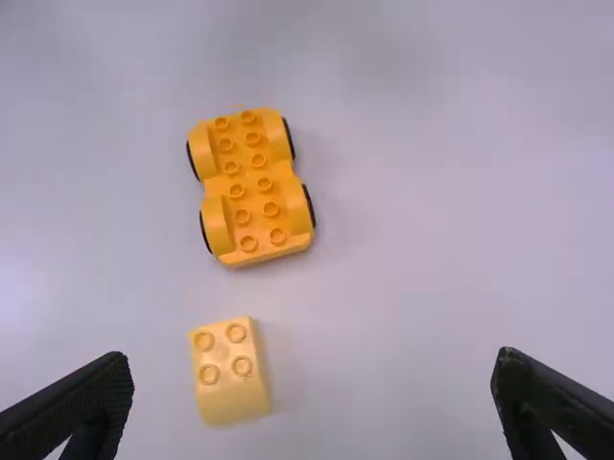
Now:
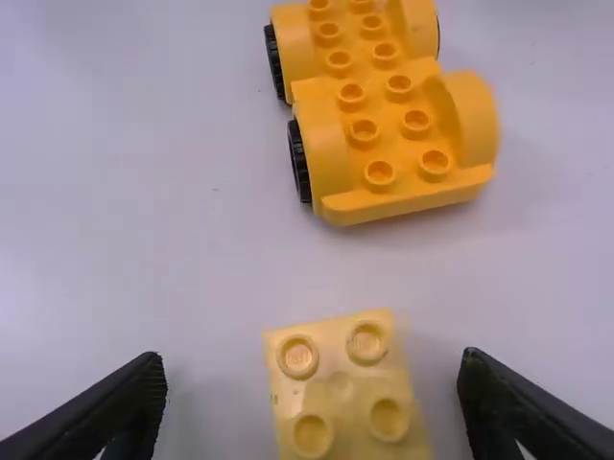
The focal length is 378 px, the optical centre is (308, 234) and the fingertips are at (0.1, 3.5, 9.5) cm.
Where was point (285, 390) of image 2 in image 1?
[197, 356]
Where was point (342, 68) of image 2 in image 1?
[232, 173]
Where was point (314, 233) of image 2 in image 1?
[218, 271]
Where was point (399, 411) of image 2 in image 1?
[247, 361]
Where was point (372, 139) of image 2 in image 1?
[245, 221]
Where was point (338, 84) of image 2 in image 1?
[229, 183]
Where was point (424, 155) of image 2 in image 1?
[271, 232]
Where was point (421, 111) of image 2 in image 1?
[273, 202]
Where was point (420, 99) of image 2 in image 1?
[274, 193]
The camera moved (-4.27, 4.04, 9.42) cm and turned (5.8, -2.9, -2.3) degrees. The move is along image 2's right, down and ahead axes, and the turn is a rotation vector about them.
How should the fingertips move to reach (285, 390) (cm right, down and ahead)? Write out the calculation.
In image 1: (197, 356)
Lens distortion: small
Without the rotation = (197, 356) rotated by (-5.8, 2.9, 2.3) degrees = (208, 393)
Shift in x = 208 - 285 = -77 px
Pixels from centre = 208 - 308 = -100 px
Depth = (focal length * move right - pixels from centre * move ahead) / shift = (378 * (-4.27) - (-100) * 9.42) / (-77) = (-1614.06 - (-942)) / (-77) = -672.06 / (-77) = 8.7 cm
Right of the camera = (x - centre x) * depth / focal length = (285 - 308) * 8.7 / 378 = -0.5 cm
Down from the camera = (y - centre y) * depth / focal length = (390 - 234) * 8.7 / 378 = 3.6 cm
From the fingertips = (right, down, depth) - fingertips = (-0.5, 3.6, 8.7) - (0.1, 3.5, 9.5) = (-0.6, 0.1, -0.8) cm
Is that point where the fingertips would close? yes
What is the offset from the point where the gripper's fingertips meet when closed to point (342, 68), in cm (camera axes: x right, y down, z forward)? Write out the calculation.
In image 1: (232, 173)
Lens distortion: small
Without the rotation = (232, 173) rotated by (-5.8, 2.9, 2.3) degrees = (254, 210)
Shift in y = 210 - 68 = 142 px
Pixels from centre = 210 - 234 = -24 px
Depth = (focal length * move down - pixels from centre * move ahead) / shift = (378 * 4.04 - (-24) * 9.42) / 142 = (1527.12 - (-226.08)) / 142 = 1753.2 / 142 = 12.3 cm
Right of the camera = (x - centre x) * depth / focal length = (342 - 308) * 12.3 / 378 = 1.1 cm
Down from the camera = (y - centre y) * depth / focal length = (68 - 234) * 12.3 / 378 = -5.4 cm
From the fingertips = (right, down, depth) - fingertips = (1.1, -5.4, 12.3) - (0.1, 3.5, 9.5) = (1.0, -8.9, 2.8) cm
Is that point where the fingertips would close? no
